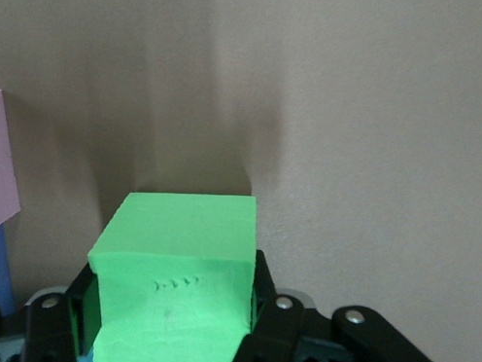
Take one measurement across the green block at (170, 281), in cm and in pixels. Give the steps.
Actual span: about 5.3 cm
Edge pixels: (99, 281), (252, 281)
Span in pixels = 252 - 99 = 153 px
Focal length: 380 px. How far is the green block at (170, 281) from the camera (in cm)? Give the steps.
Distance = focal length * actual span / span in pixels = 380 * 5.3 / 153 = 13.2 cm
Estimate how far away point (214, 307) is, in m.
0.129
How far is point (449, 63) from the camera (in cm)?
17.1
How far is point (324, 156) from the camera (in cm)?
18.1
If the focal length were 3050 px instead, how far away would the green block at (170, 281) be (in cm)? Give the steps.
Distance = focal length * actual span / span in pixels = 3050 * 5.3 / 153 = 105.7 cm
